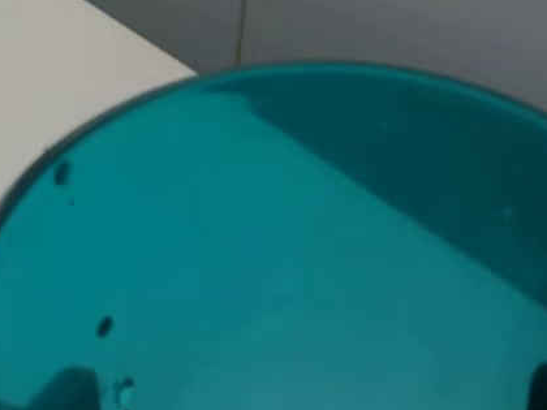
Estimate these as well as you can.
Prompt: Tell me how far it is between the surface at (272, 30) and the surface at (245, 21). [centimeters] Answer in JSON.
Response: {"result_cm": 2}

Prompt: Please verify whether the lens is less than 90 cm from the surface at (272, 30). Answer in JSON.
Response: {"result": true}

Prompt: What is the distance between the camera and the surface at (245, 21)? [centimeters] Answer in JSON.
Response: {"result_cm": 54}

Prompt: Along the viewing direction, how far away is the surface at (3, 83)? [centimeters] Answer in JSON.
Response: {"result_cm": 43}

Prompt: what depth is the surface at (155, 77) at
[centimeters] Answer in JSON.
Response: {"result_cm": 45}

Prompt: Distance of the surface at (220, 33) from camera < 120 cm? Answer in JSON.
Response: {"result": true}

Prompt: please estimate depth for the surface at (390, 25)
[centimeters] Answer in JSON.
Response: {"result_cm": 48}

